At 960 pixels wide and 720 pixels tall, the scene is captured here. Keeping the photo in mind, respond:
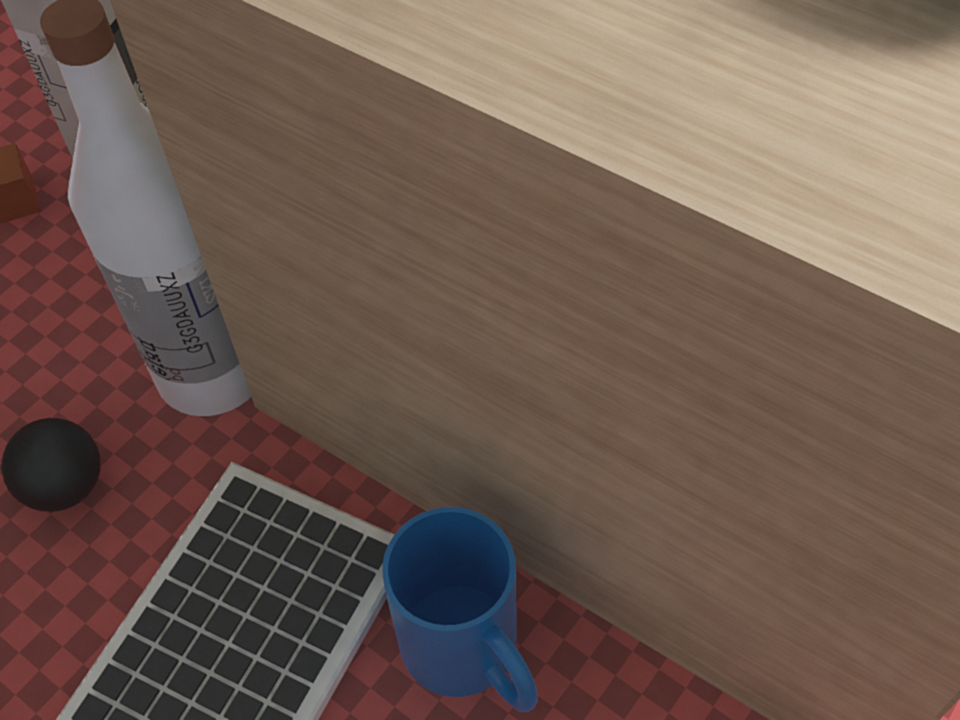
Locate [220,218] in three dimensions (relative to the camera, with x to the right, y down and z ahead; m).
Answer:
(-0.132, -0.072, 0.611)

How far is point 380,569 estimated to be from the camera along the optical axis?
712 millimetres

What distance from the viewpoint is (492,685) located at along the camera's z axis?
2.171 ft

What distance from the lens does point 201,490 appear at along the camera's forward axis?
76.1 centimetres

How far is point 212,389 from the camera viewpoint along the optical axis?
0.768 m

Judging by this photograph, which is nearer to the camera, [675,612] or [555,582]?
[675,612]

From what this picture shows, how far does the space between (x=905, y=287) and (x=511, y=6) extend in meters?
0.181

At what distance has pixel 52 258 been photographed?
870mm

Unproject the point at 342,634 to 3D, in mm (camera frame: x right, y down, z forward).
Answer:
(-79, 158, 691)

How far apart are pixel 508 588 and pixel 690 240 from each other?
263 millimetres

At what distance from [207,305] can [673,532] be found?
30.8 centimetres

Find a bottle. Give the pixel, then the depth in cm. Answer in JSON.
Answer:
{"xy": [140, 221], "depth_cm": 63.4}

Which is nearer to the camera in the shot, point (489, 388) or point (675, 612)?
point (489, 388)

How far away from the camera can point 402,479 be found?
732 millimetres

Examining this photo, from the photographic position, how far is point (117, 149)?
2.004 ft

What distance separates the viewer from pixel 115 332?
0.832m

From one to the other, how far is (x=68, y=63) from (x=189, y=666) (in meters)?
0.335
